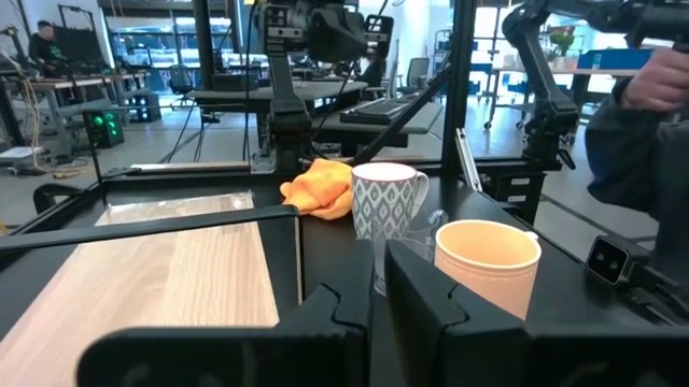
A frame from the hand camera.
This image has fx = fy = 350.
<question>What distance is there between the surface at (11, 204) and the surface at (590, 52), in meters? Digits only.</question>
<answer>5.42</answer>
<question>Along the viewing direction, how far away is the surface at (50, 297), in meters? Digits only.</question>
<answer>0.30</answer>
<question>Along the viewing direction, how far away is the surface at (641, 228), in meters? Digits only.</question>
<answer>2.37</answer>
<question>Distance of the surface at (590, 52) from the lens, in meters? Digits only.</question>
<answer>3.44</answer>
<question>For this image, is the camera closer to the surface at (11, 204) or not, when compared with the surface at (200, 300)?</question>
<answer>no</answer>
